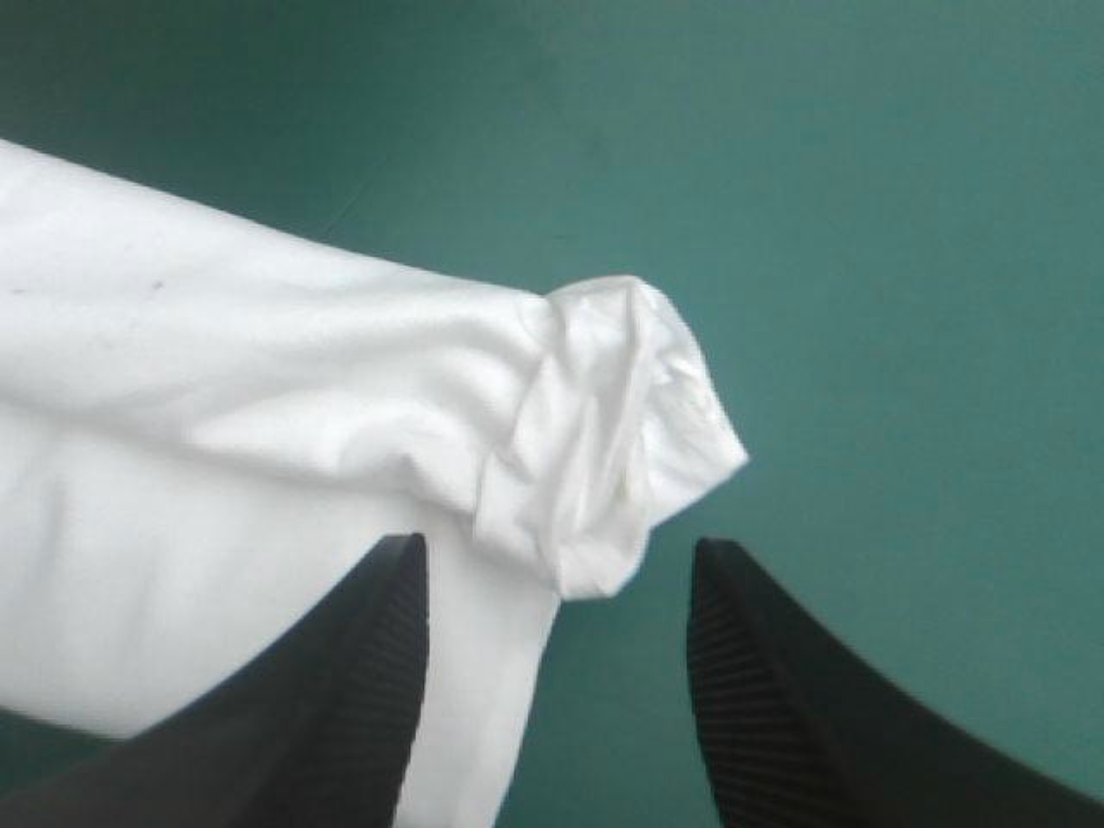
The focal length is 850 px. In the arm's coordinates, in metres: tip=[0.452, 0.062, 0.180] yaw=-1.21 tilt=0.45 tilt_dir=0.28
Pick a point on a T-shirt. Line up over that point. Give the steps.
T-shirt: at (606, 447)
Where the gripper would land: (543, 549)
Gap right in the image ≈ 0.014 m
Gap up in the image ≈ 0.022 m
Image right, in the arm's axes = (cos(yaw), sin(yaw)) = (cos(-1.21), sin(-1.21)) = (0.353, -0.936)
Image up, in the arm's axes = (-sin(yaw), cos(yaw)) = (0.936, 0.353)
Move = gap right * image right + gap up * image up = 0.014 * (0.353, -0.936) + 0.022 * (0.936, 0.353) = (0.026, -0.005) m
New position = tip + move = (0.452, 0.062) + (0.026, -0.005) = (0.478, 0.057) m
Length of the move = sqrt(0.026^2 + (-0.005)^2) = 0.026 m
Lined up before the move (within 0.02 m)? 0.026 >= 0.02, so no
